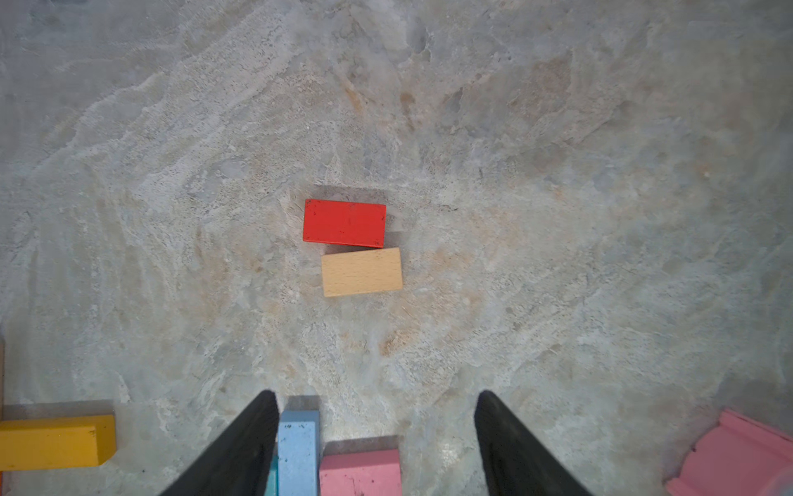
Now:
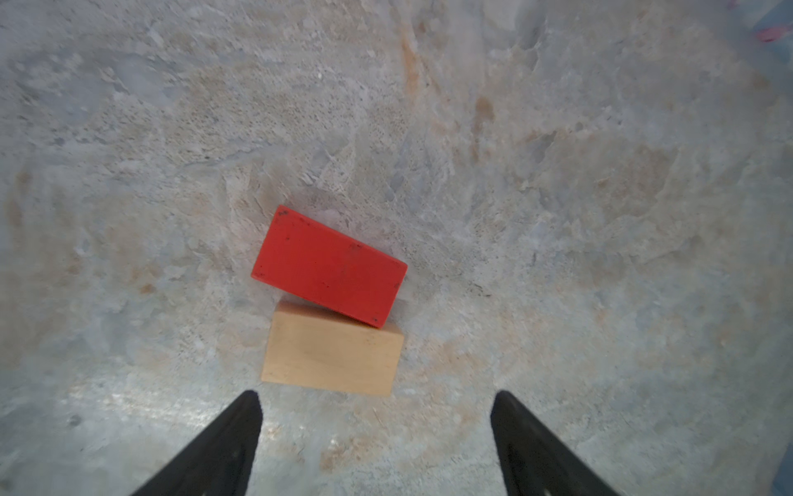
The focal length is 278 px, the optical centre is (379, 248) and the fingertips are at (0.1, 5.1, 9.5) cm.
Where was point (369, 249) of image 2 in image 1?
[360, 204]
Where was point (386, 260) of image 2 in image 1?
[371, 206]
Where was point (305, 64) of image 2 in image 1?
[299, 125]
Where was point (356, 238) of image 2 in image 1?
[352, 201]
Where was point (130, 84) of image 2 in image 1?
[227, 173]
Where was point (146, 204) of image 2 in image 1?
[247, 226]
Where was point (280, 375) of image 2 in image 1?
[334, 290]
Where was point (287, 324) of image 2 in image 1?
[329, 260]
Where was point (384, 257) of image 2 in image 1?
[370, 205]
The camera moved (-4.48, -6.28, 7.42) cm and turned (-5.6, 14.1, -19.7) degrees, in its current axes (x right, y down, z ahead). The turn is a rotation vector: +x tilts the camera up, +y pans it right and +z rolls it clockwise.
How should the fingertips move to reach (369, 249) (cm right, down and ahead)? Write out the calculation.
Same point in image 1: (360, 204)
Lens distortion: small
Without the rotation = (360, 204) rotated by (5.6, -14.1, 19.7) degrees = (311, 157)
Shift in y = 157 - 249 = -92 px
Pixels from centre = 157 - 248 = -91 px
Depth = (focal length · move down - pixels from centre · move ahead) / shift = (278 · (-6.28) - (-91) · 7.42) / (-92) = (-1745.84 - (-675.22)) / (-92) = -1070.62 / (-92) = 11.6 cm
Right of the camera = (x - centre x) · depth / focal length = (369 - 379) · 11.6 / 278 = -0.4 cm
Down from the camera = (y - centre y) · depth / focal length = (249 - 248) · 11.6 / 278 = 0.0 cm
Offset = (right, down, depth) - fingertips = (-0.4, 0.0, 11.6) - (0.1, 5.1, 9.5) = (-0.5, -5.1, 2.1) cm
Would the fingertips close on that exact spot? no
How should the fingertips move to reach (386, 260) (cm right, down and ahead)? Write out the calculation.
Same point in image 1: (371, 206)
Lens distortion: small
Without the rotation = (371, 206) rotated by (5.6, -14.1, 19.7) degrees = (322, 164)
Shift in y = 164 - 260 = -96 px
Pixels from centre = 164 - 248 = -84 px
Depth = (focal length · move down - pixels from centre · move ahead) / shift = (278 · (-6.28) - (-84) · 7.42) / (-96) = (-1745.84 - (-623.28)) / (-96) = -1122.56 / (-96) = 11.7 cm
Right of the camera = (x - centre x) · depth / focal length = (386 - 379) · 11.7 / 278 = 0.3 cm
Down from the camera = (y - centre y) · depth / focal length = (260 - 248) · 11.7 / 278 = 0.5 cm
Offset = (right, down, depth) - fingertips = (0.3, 0.5, 11.7) - (0.1, 5.1, 9.5) = (0.2, -4.6, 2.2) cm
Would the fingertips close on that exact spot? no
